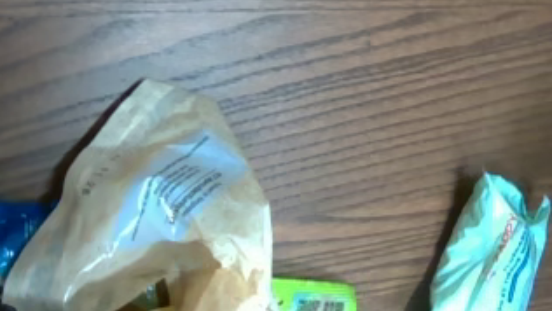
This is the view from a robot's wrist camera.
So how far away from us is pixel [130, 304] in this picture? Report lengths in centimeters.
About 25.3 cm from the camera.
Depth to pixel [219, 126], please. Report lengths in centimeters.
I'd say 29.1 cm.
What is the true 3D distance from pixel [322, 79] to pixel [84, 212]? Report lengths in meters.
My estimate is 0.155 m.
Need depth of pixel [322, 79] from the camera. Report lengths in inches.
It's roughly 13.2 in from the lens.
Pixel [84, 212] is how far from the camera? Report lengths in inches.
About 9.7 in.
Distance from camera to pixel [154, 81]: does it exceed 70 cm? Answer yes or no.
no
